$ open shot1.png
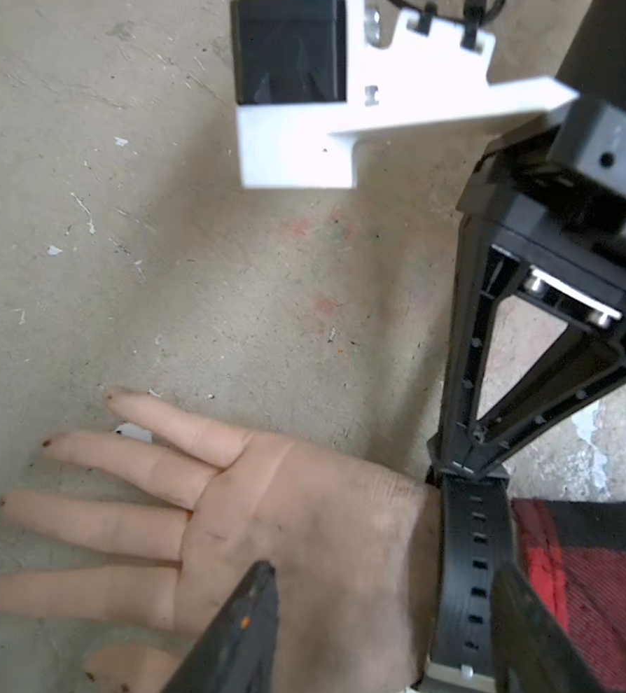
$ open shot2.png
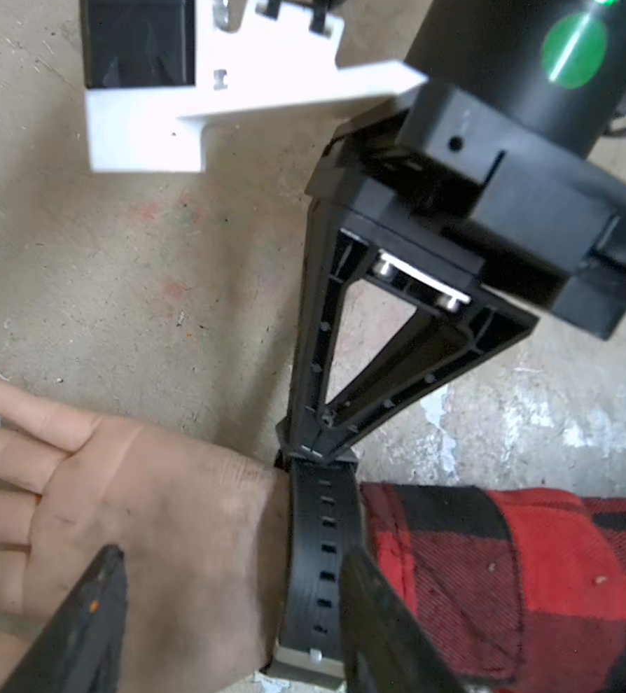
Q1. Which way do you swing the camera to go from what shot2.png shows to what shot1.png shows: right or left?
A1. Left.

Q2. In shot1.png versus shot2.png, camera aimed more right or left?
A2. Left.

